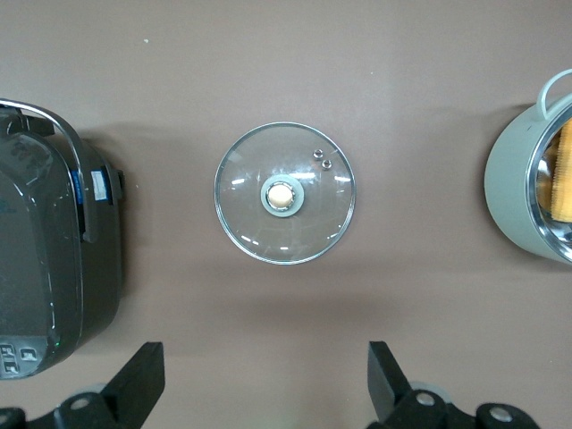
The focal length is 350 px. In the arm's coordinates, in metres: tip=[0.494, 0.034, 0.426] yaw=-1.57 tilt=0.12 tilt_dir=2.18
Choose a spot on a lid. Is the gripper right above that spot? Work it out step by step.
Lid: at (267, 233)
Where the gripper would land: (308, 214)
Offset right in the image ≈ -0.071 m
Offset up in the image ≈ -0.032 m
Image right, in the arm's axes = (cos(yaw), sin(yaw)) = (cos(-1.57), sin(-1.57)) = (0.001, -1.000)
Image up, in the arm's axes = (-sin(yaw), cos(yaw)) = (1.000, 0.001)
Move = offset right · image right + offset up · image up = -0.071 · (0.001, -1.000) + (-0.032) · (1.000, 0.001) = (-0.032, 0.071) m
Goal = tip + move = (0.494, 0.034) + (-0.032, 0.071) = (0.462, 0.105) m
Length of the move = √((-0.032)² + 0.071²) = 0.078 m
Lined up (within 0.02 m)? 0.078 ≥ 0.02, so no
